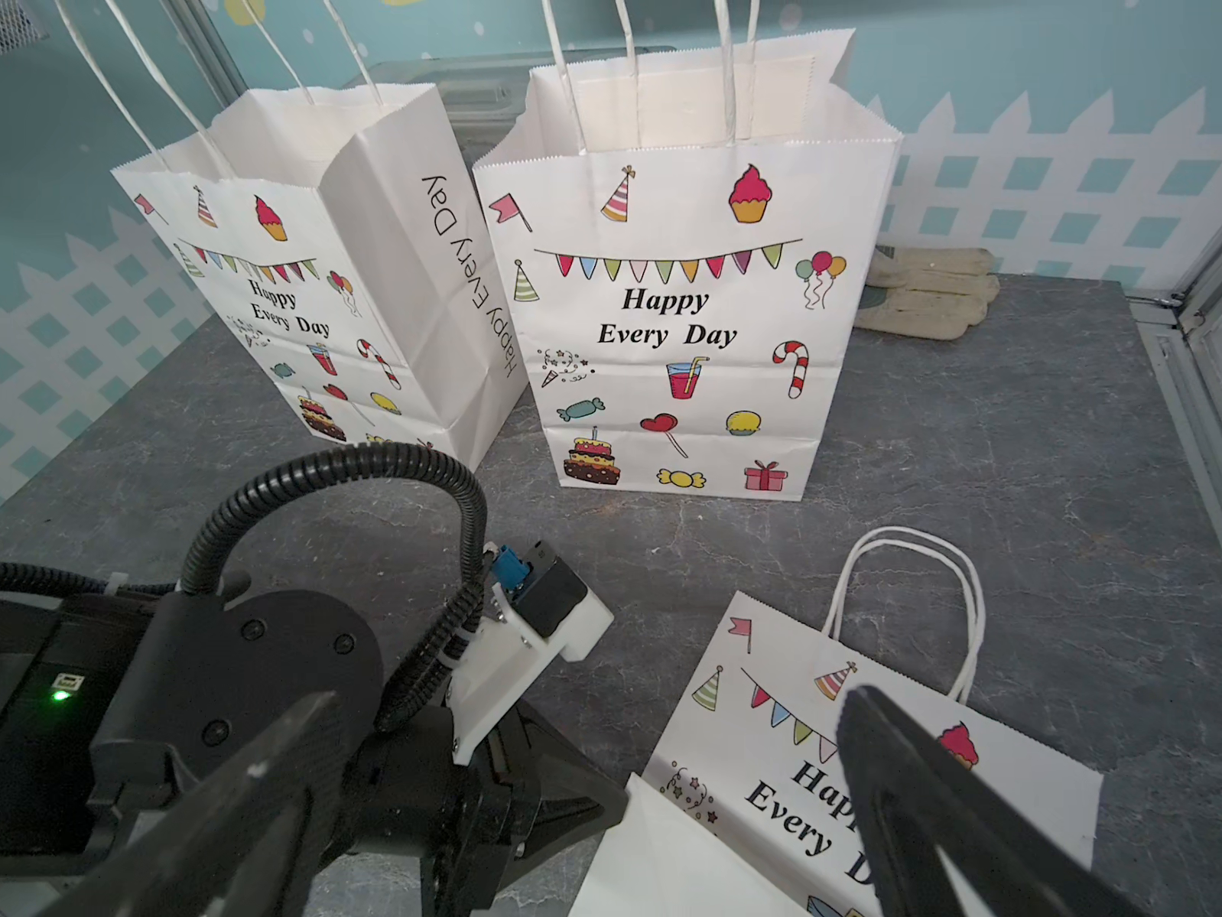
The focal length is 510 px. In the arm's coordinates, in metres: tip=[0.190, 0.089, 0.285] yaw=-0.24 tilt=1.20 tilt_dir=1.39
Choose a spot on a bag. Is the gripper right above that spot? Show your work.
Bag: pixel (316, 212)
Where the gripper would land: (656, 876)
Error right in the image ≈ -0.172 m
Error up in the image ≈ 0.277 m
Image right, in the arm's axes = (cos(yaw), sin(yaw)) = (cos(-0.24), sin(-0.24)) = (0.971, -0.238)
Image up, in the arm's axes = (-sin(yaw), cos(yaw)) = (0.238, 0.971)
Move = error right × image right + error up × image up = -0.172 × (0.971, -0.238) + 0.277 × (0.238, 0.971) = (-0.101, 0.310) m
Target = tip + move = (0.190, 0.089) + (-0.101, 0.310) = (0.089, 0.399) m
Length of the move = √((-0.101)² + 0.310²) = 0.326 m
Lined up (within 0.02 m)? 0.326 ≥ 0.02, so no
